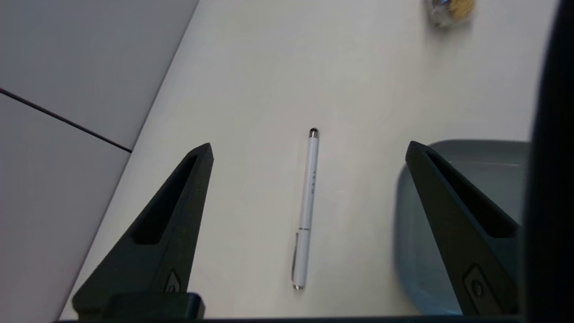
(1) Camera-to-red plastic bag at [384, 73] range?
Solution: I can't tell, because I don't see any red plastic bag.
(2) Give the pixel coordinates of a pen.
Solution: [306, 207]
